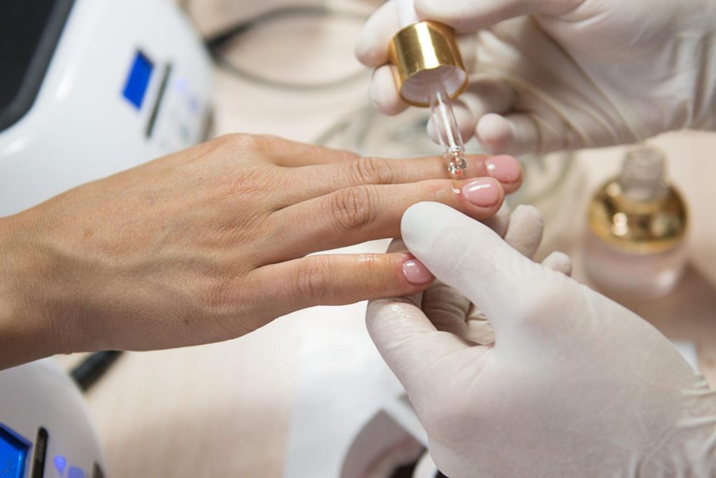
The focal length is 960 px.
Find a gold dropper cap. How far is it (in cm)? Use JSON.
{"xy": [426, 61], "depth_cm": 30.1}
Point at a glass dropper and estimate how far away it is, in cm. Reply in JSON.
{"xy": [447, 129], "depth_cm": 31.9}
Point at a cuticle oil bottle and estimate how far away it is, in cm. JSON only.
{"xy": [637, 231], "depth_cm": 36.6}
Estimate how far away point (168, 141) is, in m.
0.40
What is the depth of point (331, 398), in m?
0.36
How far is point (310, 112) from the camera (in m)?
0.46
